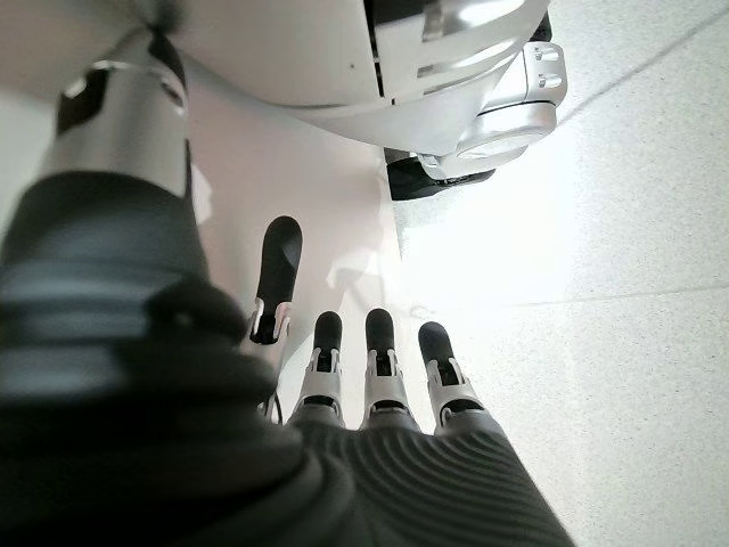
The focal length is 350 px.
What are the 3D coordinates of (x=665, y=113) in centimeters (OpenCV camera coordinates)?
(48.0, -20.6, 54.6)

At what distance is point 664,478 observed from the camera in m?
0.596

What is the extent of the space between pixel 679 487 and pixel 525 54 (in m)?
0.732

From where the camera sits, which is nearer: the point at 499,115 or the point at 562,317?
the point at 499,115

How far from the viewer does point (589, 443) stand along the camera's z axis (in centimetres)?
61.7

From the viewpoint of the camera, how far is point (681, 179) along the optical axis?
1.801 feet

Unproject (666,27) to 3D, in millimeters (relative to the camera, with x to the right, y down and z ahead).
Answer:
(473, -326, 535)

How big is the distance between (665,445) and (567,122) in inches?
21.21

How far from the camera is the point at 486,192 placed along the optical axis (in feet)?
2.013

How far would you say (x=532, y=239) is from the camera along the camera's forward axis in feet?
1.987

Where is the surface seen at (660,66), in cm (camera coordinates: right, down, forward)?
(46.8, -27.3, 54.2)

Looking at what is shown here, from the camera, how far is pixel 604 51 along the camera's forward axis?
0.557 metres

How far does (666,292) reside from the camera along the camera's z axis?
57.0cm

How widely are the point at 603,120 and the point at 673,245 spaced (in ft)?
0.716

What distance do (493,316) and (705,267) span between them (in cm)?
30.3

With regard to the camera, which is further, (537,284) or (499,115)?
(537,284)

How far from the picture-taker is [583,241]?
589 mm

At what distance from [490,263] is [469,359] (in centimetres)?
17.5

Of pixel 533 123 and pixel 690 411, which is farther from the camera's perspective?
pixel 690 411

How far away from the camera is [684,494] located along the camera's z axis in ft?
1.938

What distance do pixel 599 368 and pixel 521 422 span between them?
15.6cm
